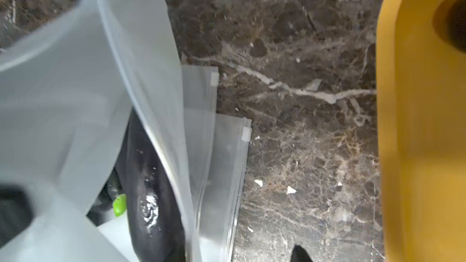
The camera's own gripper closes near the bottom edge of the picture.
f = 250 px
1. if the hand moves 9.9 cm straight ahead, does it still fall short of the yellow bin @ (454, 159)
no
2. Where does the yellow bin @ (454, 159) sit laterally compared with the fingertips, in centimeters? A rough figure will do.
14 right
